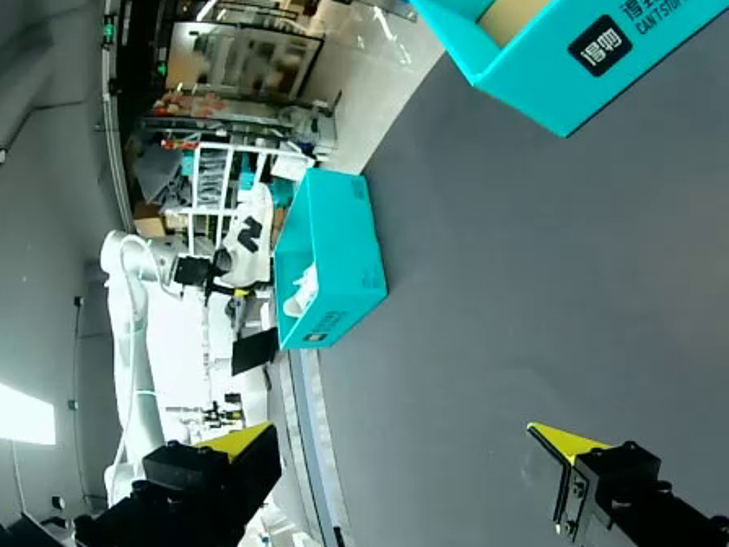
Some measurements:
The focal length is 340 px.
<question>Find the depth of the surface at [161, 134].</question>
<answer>290.5 centimeters</answer>
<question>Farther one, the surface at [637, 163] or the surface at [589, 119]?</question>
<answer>the surface at [589, 119]</answer>
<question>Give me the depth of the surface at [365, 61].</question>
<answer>291.5 centimeters</answer>
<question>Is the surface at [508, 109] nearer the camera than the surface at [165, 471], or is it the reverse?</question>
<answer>the surface at [165, 471]</answer>
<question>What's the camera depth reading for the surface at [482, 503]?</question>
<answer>38.0 centimeters</answer>
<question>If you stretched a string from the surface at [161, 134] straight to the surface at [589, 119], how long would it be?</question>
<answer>376.6 centimeters</answer>
